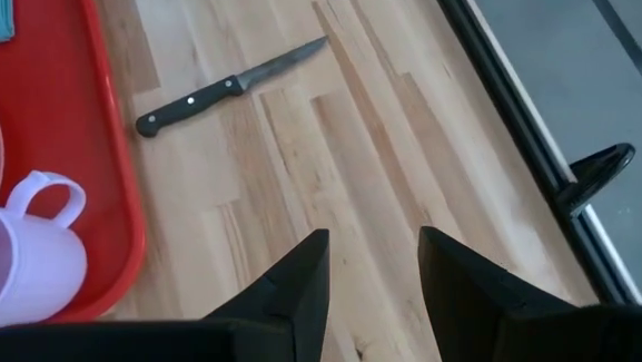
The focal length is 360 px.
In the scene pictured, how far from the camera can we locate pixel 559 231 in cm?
34.1

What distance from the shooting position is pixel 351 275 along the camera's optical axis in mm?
324

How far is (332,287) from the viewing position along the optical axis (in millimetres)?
320

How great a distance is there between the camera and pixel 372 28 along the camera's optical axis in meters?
0.398

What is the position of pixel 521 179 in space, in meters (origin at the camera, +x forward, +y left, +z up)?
(0.355, -0.202, 0.001)

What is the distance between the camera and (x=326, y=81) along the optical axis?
0.378 m

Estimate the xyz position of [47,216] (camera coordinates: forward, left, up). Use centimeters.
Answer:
(32.4, 23.8, -3.1)

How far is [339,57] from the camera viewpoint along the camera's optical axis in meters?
0.386

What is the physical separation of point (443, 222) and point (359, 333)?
0.128 m

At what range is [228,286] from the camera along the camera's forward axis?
0.318m

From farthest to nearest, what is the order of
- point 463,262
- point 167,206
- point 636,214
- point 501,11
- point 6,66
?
1. point 501,11
2. point 636,214
3. point 6,66
4. point 167,206
5. point 463,262

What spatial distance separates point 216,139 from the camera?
0.355 meters

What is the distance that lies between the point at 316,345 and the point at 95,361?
0.054 m

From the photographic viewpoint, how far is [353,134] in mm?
362

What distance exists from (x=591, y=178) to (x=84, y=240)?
18.09 inches

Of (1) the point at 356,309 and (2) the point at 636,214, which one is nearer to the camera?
(1) the point at 356,309

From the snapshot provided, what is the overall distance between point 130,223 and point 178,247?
44 mm

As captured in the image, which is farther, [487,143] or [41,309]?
[487,143]

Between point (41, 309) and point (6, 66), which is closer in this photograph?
point (41, 309)

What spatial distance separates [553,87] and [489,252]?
4.480 feet

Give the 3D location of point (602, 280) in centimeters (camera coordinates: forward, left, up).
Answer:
(31.9, -26.0, -9.1)

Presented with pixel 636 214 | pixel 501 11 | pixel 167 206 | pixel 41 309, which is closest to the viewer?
pixel 41 309

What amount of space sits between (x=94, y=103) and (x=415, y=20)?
0.345 metres
